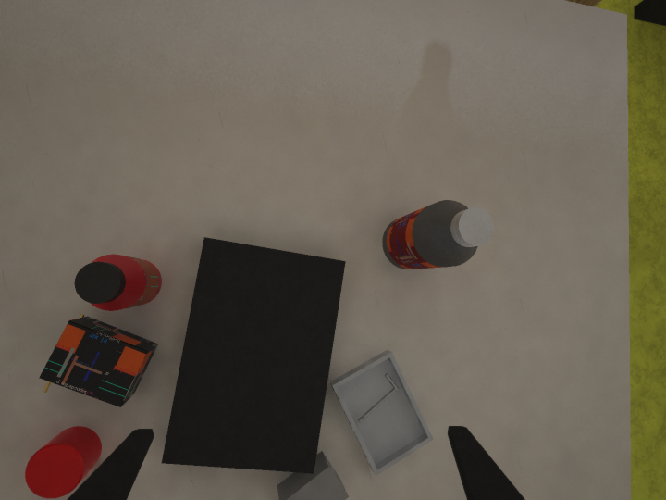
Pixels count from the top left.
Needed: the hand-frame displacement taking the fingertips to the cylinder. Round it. Head 0.21 m to the left, 0.19 m down and 0.13 m forward.
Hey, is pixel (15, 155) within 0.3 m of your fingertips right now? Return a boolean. false
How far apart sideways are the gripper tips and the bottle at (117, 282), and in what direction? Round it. Best guess: 0.14 m to the left.
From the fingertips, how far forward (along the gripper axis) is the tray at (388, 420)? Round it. 0.21 m from the fingertips.
